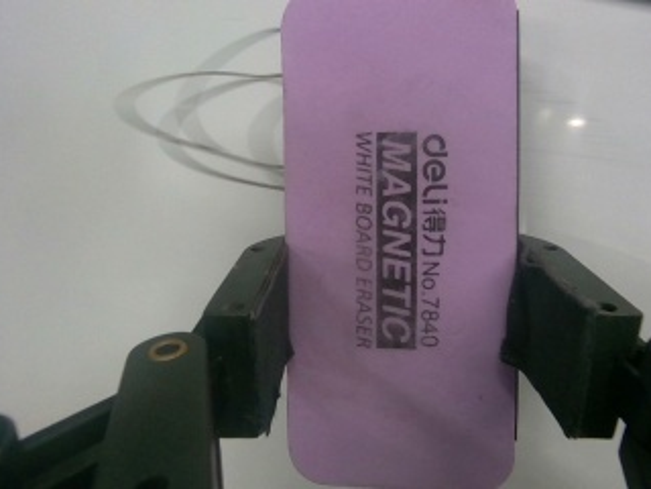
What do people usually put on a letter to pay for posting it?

A postage stamp

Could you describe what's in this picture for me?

A purple Deli magnetic whiteboard eraser sits between two black gripper jaws, with its printed label turned sideways. Behind it is a plain white surface with a small bright reflection on the right. Thin loops of wire or cord stick out on the left and cast soft shadows.

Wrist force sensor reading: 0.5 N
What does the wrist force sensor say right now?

The wrist force sensor reads 0.5 N.

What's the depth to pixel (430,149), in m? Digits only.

0.087

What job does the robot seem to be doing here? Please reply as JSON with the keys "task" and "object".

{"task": "gripping or picking up an item", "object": "purple magnetic whiteboard eraser"}

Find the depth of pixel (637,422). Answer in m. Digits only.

0.063

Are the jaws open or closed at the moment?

The jaws are closed against the two sides of a purple whiteboard eraser.

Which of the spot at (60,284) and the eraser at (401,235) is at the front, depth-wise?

eraser

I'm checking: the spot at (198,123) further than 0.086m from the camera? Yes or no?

Yes.

